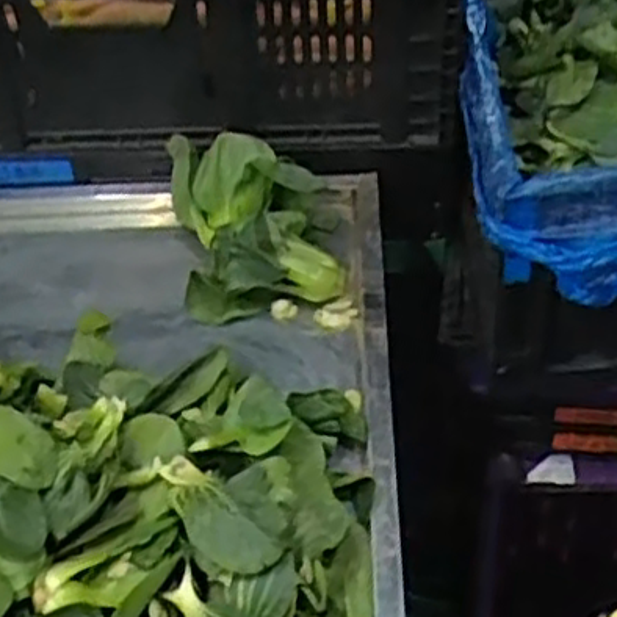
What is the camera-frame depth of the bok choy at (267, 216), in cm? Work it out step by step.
Edges: (231, 131), (231, 321)
True size across the view ≈ 16.1 cm
Size in the image = 321 - 131 = 190 px
Focal length ≈ 990 px
Distance = focal length * true size / size in the image = 990 * 16.1 / 190 = 83.9 cm
